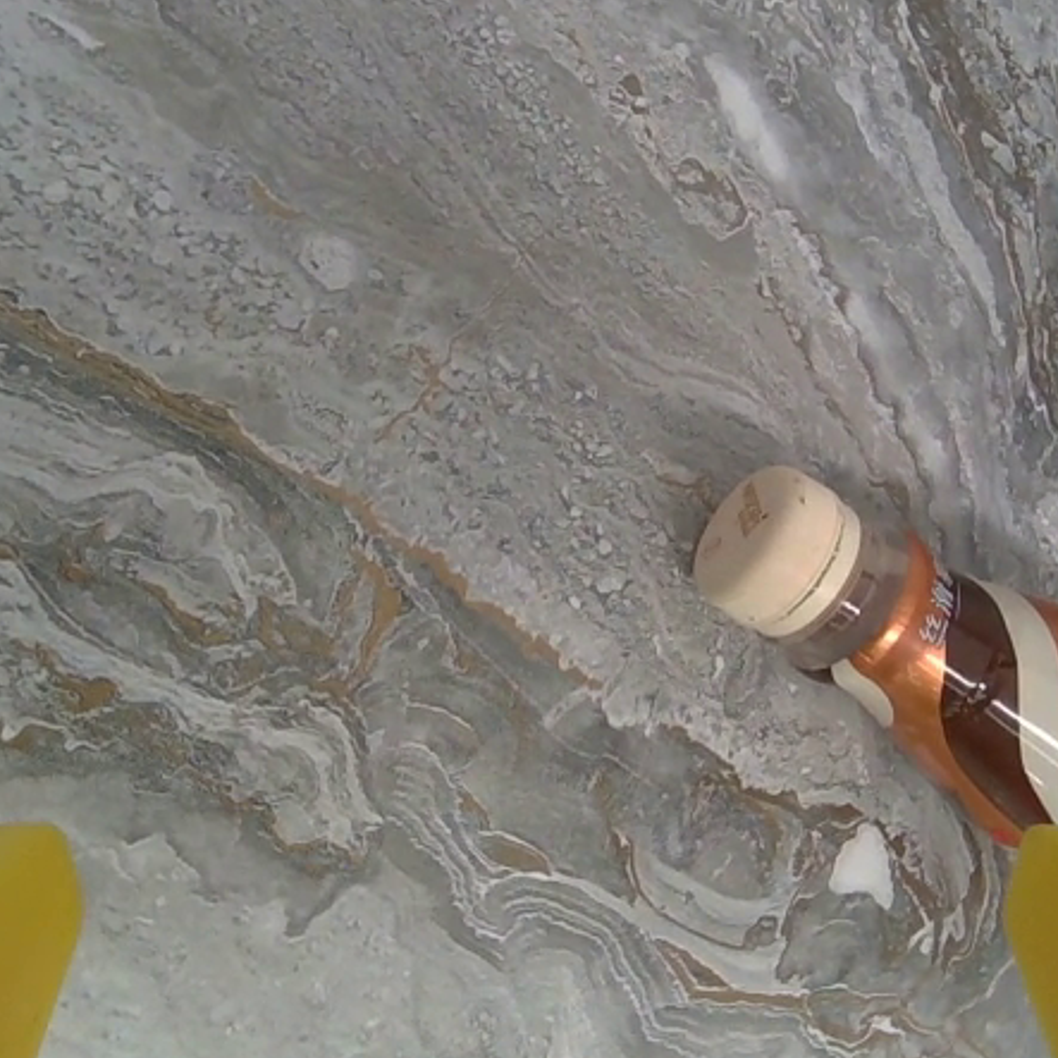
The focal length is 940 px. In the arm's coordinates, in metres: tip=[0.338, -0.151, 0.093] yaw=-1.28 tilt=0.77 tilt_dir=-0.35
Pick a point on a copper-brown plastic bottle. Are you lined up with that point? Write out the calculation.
Copper-brown plastic bottle: pixel (1006, 705)
Spot straight below the gripper: (311, 789)
Gap right in the image: about 0.124 m
Gap up in the image: about 0.013 m
Image right, in the arm's axes = (cos(yaw), sin(yaw)) = (cos(-1.28), sin(-1.28)) = (0.287, -0.958)
Image up, in the arm's axes = (-sin(yaw), cos(yaw)) = (0.958, 0.287)
Move = gap right * image right + gap up * image up = 0.124 * (0.287, -0.958) + 0.013 * (0.958, 0.287) = (0.048, -0.115) m
Target = tip + move = (0.338, -0.151) + (0.048, -0.115) = (0.386, -0.266) m
Distance to move = sqrt(0.048^2 + (-0.115)^2) = 0.125 m
Lined up (within 0.02 m)? 0.125 >= 0.02, so no
